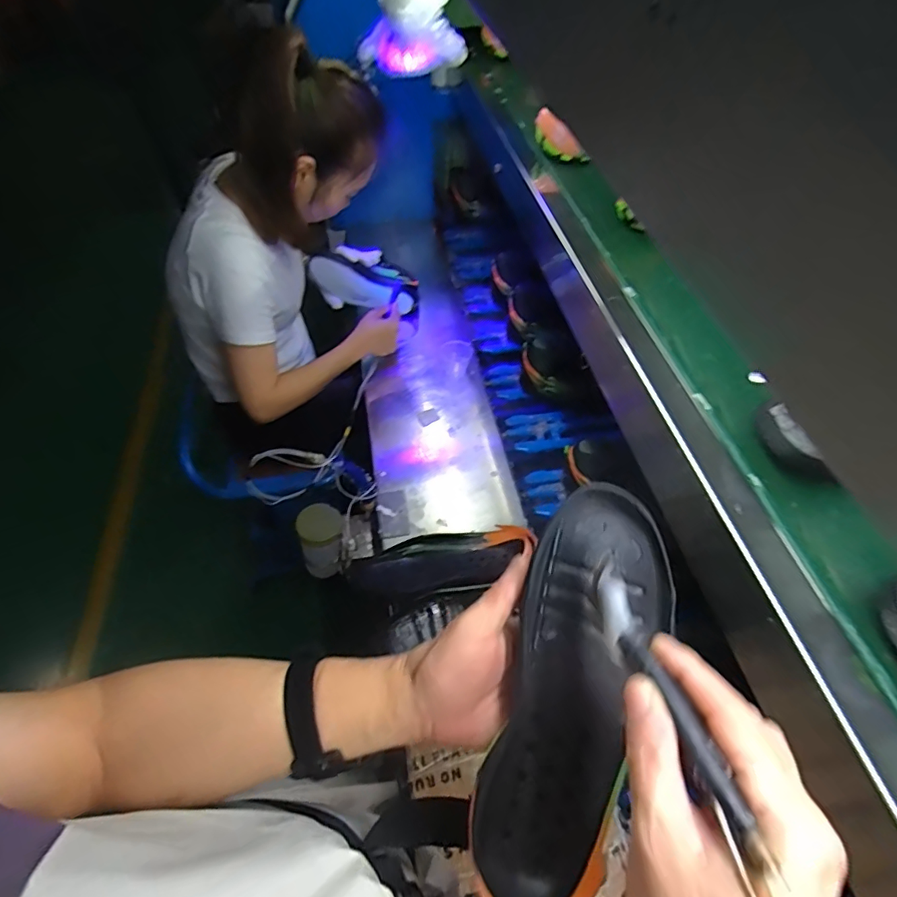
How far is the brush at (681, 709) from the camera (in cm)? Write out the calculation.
Opposite edges: (597, 577), (764, 878)
Real span across the line of sight: about 16.6 cm
Apparent span = sqrt((764 - 597)^2 + (878 - 577)^2) = 344 px
Focal length: about 520 px
Depth = focal length * real span / apparent span = 520 * 16.6 / 344 = 25.1 cm
